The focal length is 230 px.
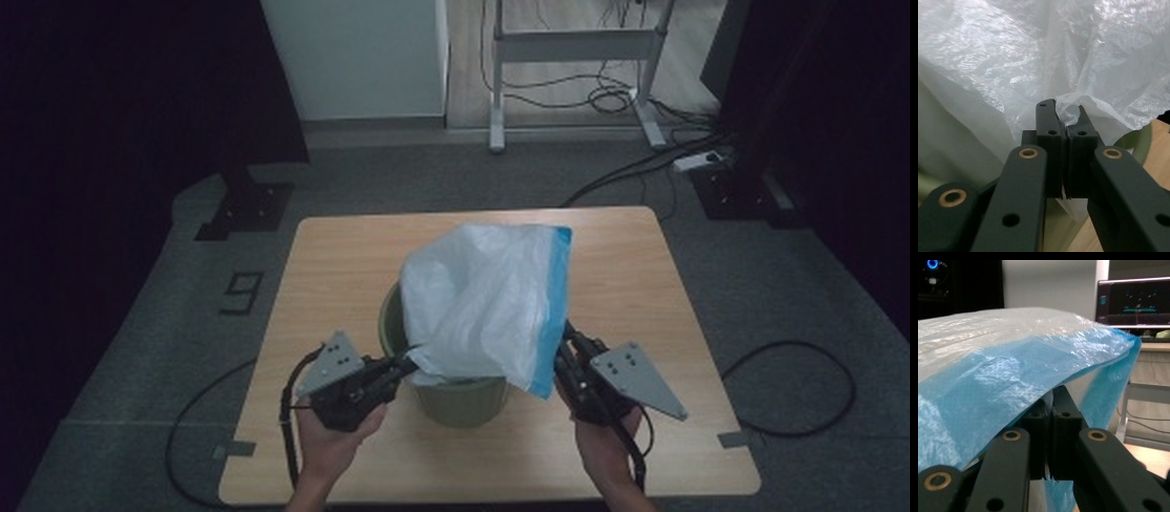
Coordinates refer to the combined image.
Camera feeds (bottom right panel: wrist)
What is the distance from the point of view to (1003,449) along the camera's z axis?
0.208ft

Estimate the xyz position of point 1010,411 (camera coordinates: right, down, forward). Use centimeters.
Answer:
(-1.2, 0.9, 8.2)

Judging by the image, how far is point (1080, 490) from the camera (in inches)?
2.83

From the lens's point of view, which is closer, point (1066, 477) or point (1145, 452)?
point (1066, 477)

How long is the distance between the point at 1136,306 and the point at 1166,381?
188.3 centimetres

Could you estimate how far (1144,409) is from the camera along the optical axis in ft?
7.712

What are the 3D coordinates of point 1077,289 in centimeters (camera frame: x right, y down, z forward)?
(23.6, -70.0, 168.9)

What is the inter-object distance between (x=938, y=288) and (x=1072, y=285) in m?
0.931

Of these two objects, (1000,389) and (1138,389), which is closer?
(1000,389)

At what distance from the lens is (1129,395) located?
6.257 ft

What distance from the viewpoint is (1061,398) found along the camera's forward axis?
0.092 meters

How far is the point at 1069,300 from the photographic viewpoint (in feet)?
5.671

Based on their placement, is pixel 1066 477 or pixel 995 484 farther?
pixel 1066 477

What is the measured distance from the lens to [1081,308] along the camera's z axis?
1.733 m

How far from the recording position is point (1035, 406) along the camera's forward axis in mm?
88

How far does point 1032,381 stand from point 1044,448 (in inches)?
1.04

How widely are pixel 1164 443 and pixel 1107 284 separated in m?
1.233
